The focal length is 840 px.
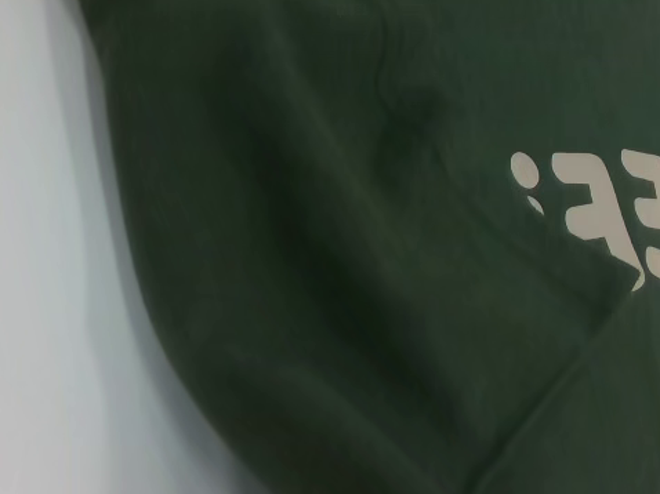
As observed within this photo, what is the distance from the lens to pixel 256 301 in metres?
0.20

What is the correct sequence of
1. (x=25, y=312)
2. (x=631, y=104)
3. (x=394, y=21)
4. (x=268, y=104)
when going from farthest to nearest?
(x=631, y=104) → (x=394, y=21) → (x=268, y=104) → (x=25, y=312)

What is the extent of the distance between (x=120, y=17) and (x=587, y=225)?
173mm

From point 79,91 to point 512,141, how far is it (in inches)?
5.84

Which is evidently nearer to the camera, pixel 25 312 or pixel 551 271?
pixel 25 312

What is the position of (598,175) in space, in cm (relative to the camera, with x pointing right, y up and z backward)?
(9.7, 2.6, -30.8)

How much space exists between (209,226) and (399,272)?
0.05 metres

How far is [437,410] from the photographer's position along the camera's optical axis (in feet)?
0.74

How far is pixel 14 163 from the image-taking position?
0.613 ft

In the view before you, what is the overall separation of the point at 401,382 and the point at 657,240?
146 mm

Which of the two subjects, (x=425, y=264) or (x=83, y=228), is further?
(x=425, y=264)

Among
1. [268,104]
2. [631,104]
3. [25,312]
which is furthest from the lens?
[631,104]

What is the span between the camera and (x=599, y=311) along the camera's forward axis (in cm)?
27.9

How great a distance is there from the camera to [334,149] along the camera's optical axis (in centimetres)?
22.3

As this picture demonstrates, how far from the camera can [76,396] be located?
0.18 m

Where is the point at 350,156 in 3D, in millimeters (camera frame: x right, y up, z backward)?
(6, 25, -236)

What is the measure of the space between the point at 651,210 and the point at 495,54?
86 mm

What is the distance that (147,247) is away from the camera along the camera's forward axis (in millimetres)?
196

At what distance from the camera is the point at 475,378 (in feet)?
0.78

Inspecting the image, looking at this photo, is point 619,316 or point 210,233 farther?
point 619,316

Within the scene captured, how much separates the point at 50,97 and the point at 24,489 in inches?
3.48

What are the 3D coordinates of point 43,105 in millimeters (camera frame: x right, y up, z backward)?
(-66, 33, -195)

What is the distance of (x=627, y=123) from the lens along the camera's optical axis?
33.0cm
